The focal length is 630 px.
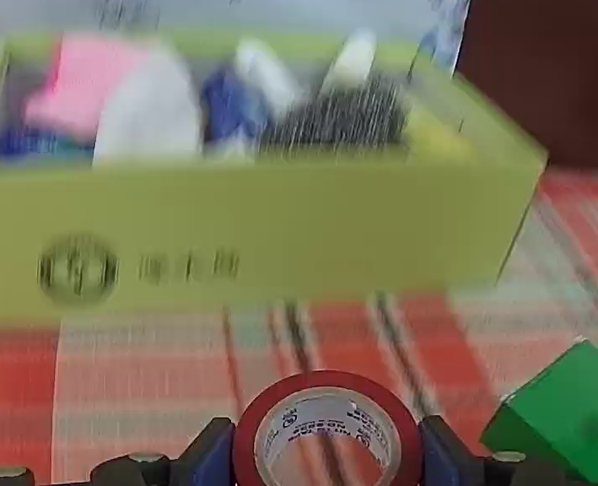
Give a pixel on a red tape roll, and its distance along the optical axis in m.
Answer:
[324, 467], 0.240 m

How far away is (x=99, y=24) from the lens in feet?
1.21

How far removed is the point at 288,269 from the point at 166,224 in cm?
6.6

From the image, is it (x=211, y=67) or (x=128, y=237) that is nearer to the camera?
(x=128, y=237)

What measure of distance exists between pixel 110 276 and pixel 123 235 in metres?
0.02

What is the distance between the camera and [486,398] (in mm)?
285

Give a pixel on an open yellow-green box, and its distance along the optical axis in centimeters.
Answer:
(252, 229), 27.7 centimeters

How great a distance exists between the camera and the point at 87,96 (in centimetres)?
30.9

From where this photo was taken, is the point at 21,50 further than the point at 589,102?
No

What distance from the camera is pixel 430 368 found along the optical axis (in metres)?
0.29

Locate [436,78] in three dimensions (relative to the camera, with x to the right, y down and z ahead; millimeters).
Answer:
(89, -109, 394)

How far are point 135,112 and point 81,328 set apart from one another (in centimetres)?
10.6

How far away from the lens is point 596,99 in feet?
1.60

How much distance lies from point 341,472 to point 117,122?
0.19 m

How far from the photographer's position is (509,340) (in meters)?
0.32

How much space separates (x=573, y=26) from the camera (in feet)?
1.46

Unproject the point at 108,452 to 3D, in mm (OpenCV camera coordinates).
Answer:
(-76, 82, 230)

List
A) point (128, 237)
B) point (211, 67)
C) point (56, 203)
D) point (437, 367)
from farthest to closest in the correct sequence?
point (211, 67), point (437, 367), point (128, 237), point (56, 203)

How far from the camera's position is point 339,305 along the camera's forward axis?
322mm
